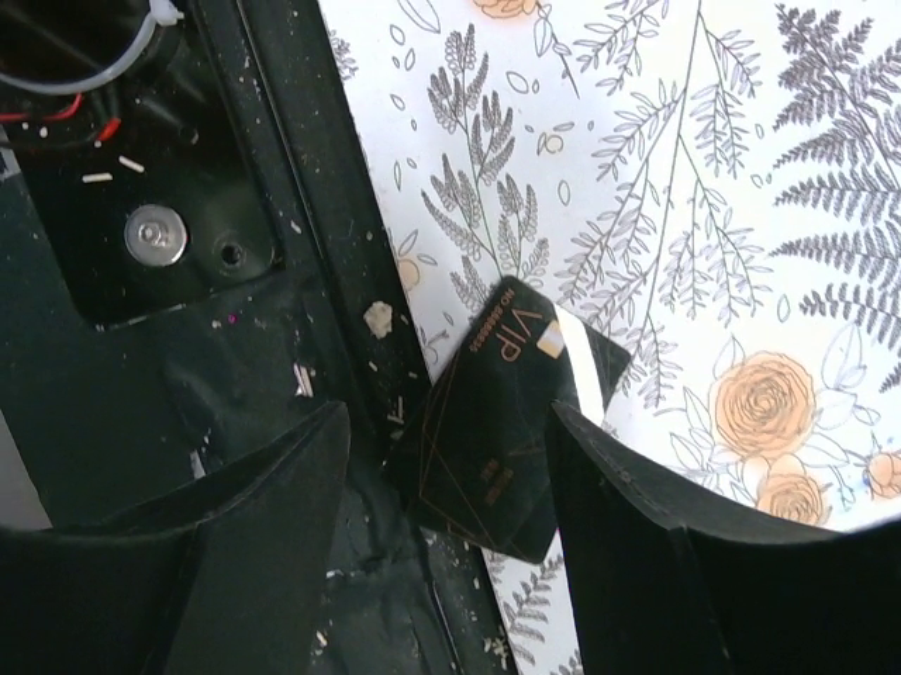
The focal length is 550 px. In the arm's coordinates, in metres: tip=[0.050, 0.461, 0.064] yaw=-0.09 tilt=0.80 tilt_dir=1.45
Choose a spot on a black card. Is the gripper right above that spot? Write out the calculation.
Black card: at (468, 464)
Where the gripper would land: (442, 391)
Error right in the image ≈ 0.009 m
Error up in the image ≈ -0.027 m
Image right, in the arm's axes = (cos(yaw), sin(yaw)) = (cos(-0.09), sin(-0.09)) = (0.996, -0.090)
Image up, in the arm's axes = (-sin(yaw), cos(yaw)) = (0.090, 0.996)
Move = error right × image right + error up × image up = 0.009 × (0.996, -0.090) + (-0.027) × (0.090, 0.996) = (0.007, -0.028) m
Goal = tip + move = (0.050, 0.461) + (0.007, -0.028) = (0.057, 0.433) m
Length of the move = √(0.007² + (-0.028)²) = 0.029 m
Lined up (within 0.02 m)? 0.029 ≥ 0.02, so no
